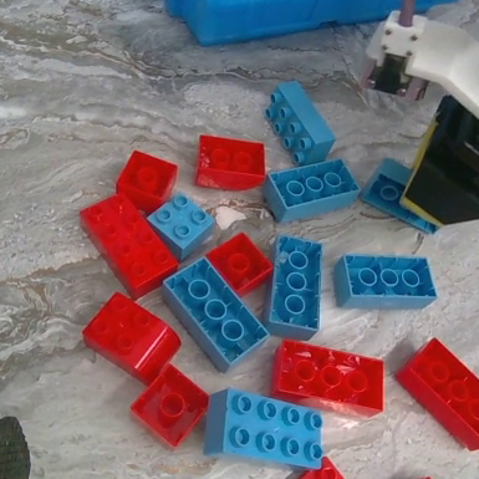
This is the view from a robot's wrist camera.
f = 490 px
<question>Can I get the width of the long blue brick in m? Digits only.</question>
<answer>0.030</answer>
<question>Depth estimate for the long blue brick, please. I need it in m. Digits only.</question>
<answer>0.252</answer>
